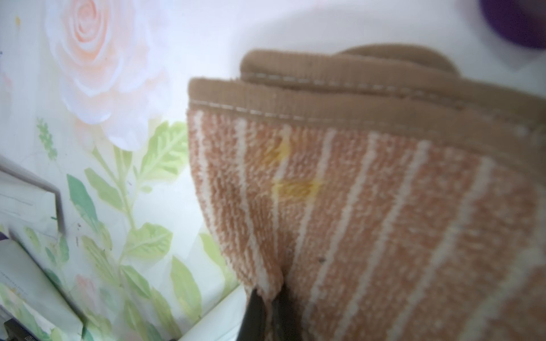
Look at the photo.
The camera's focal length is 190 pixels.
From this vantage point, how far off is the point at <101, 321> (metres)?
0.207 metres

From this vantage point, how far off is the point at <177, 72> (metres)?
0.105 metres

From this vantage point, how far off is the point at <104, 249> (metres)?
0.172 metres

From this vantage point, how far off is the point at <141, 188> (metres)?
0.136 metres

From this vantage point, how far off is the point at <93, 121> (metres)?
0.140 metres

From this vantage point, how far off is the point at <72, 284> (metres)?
0.215 metres

